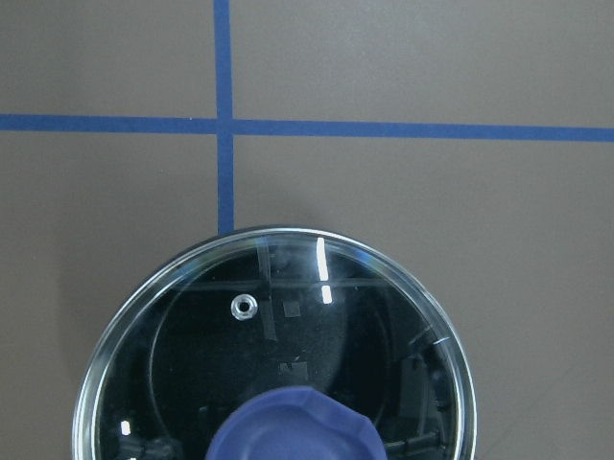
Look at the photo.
Checking: how far is pixel (30, 382) from my camera right now? In cm, please. Tell me briefly. Somewhere near 26.7 centimetres.
Checking: how far is pixel (610, 321) from my camera right now? In cm, please. Tell me briefly. Somewhere near 32.0 centimetres.
Checking: how far is pixel (189, 218) from my camera right now? In cm, please. Tell me briefly. Somewhere near 28.1 centimetres.
Checking: how far is pixel (304, 24) from my camera right now? In cm, please. Tell me briefly. Somewhere near 29.5 centimetres.
Checking: how far is pixel (22, 241) from my camera right now? In cm, please. Tell me briefly. Somewhere near 26.8 centimetres.
Checking: how far is pixel (336, 14) from my camera right now? In cm, please. Tell me briefly. Somewhere near 29.8 centimetres.
